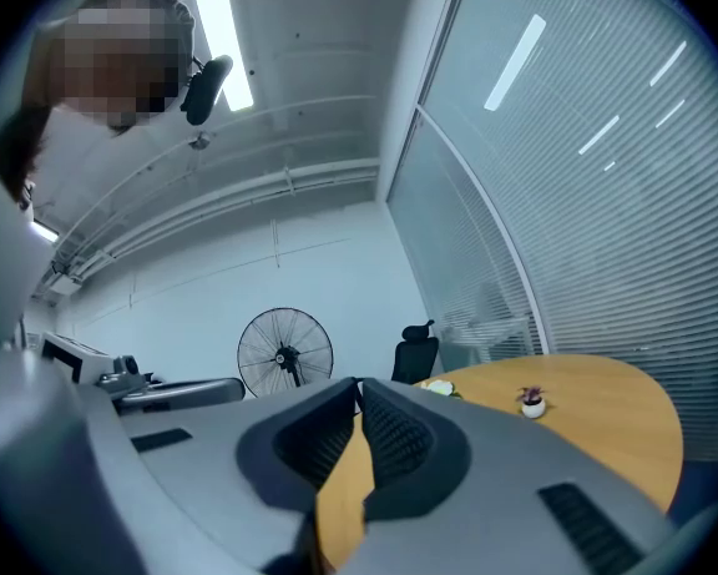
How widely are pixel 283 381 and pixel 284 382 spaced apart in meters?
0.01

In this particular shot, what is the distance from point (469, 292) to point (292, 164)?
2.57 metres

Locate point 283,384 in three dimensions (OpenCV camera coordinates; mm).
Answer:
(-601, 772, 1343)

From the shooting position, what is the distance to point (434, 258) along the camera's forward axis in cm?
140.5

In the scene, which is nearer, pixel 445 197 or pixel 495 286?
pixel 495 286

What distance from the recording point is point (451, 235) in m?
1.13

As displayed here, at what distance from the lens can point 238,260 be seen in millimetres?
2017

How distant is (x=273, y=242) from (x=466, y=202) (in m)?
2.00

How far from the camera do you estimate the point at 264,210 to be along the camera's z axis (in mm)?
2208

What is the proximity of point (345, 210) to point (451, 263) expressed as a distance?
4.985 ft

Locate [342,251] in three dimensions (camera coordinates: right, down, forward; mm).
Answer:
(-188, -402, 2057)

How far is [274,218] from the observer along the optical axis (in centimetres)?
217.4

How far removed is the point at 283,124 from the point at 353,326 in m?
2.50

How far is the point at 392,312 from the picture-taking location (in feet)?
6.12

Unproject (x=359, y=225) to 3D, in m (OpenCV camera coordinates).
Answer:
(0.006, -0.739, 2.154)

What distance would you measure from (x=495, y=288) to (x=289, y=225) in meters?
2.17

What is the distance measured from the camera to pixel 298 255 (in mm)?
2045

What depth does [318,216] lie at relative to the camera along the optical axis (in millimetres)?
2193

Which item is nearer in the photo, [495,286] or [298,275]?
[495,286]

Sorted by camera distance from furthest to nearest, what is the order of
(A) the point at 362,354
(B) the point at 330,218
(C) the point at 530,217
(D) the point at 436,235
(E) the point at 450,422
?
1. (B) the point at 330,218
2. (A) the point at 362,354
3. (D) the point at 436,235
4. (C) the point at 530,217
5. (E) the point at 450,422

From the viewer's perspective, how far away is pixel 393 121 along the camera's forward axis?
1.30 meters

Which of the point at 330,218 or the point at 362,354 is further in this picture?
the point at 330,218

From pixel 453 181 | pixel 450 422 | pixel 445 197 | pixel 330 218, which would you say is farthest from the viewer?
pixel 330 218
